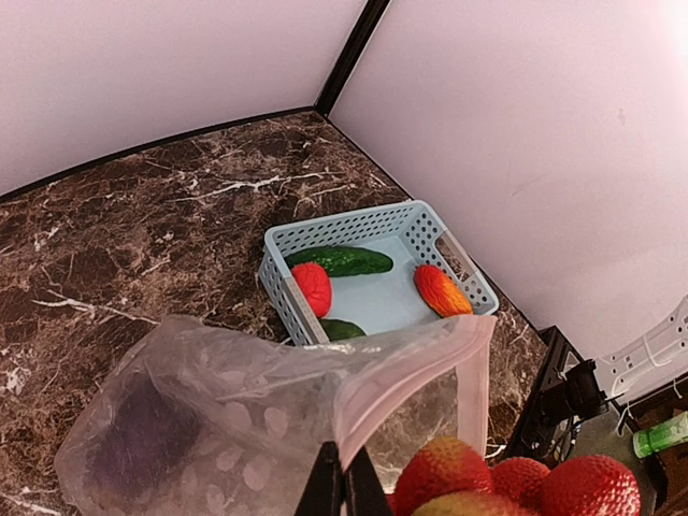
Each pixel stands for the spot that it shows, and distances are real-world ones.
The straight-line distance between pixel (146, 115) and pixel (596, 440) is 99.7cm.
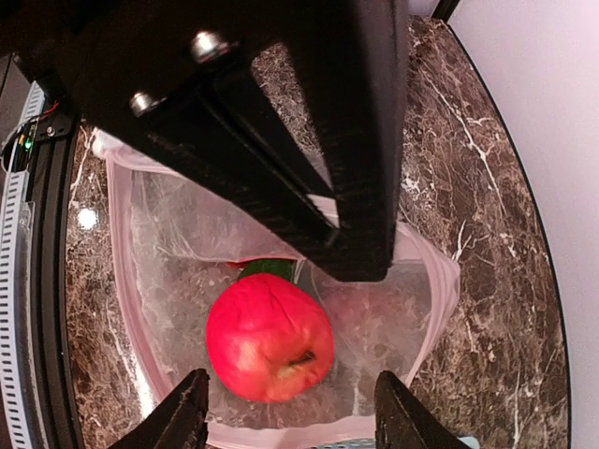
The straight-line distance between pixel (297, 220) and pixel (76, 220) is 38.8cm.
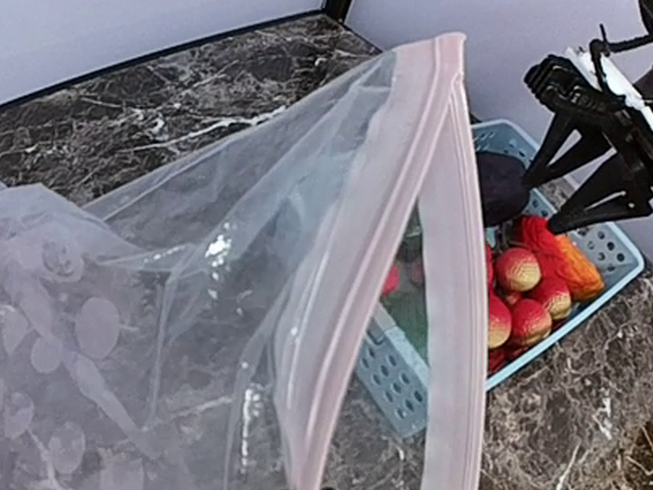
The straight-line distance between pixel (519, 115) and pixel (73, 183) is 58.8cm.
